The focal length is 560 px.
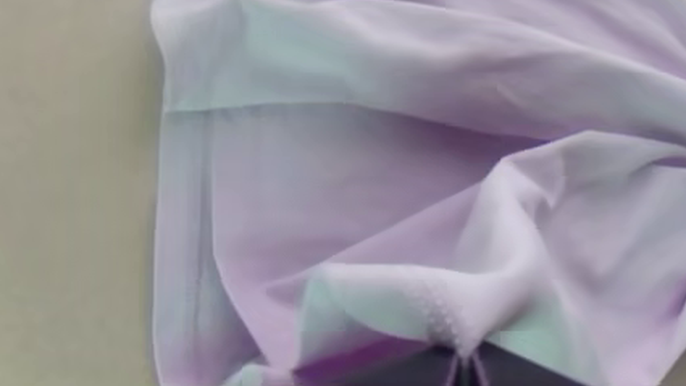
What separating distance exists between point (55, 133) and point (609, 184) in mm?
242

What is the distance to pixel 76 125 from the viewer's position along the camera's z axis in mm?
204

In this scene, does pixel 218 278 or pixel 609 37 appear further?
pixel 609 37

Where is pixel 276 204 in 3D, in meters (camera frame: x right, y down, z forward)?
(-0.026, 0.004, 0.217)

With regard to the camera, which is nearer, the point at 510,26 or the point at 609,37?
the point at 510,26

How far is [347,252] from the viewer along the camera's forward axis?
216mm

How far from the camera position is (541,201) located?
0.224 m

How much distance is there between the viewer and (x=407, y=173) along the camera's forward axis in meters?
0.231

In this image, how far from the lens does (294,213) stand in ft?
0.716

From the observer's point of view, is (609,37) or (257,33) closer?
(257,33)

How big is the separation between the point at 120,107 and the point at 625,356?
0.782ft

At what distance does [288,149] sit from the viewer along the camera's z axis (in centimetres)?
22.3

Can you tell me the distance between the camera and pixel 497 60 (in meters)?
0.214

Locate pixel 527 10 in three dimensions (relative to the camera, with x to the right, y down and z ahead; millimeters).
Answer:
(87, -91, 253)

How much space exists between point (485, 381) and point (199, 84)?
6.65 inches

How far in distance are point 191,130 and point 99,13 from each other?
0.068 meters

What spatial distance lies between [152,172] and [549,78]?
16.6 centimetres

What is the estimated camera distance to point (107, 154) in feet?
0.672

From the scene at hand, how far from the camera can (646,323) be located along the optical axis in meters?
0.224

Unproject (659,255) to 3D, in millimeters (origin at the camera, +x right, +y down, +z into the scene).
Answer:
(150, 30, 234)
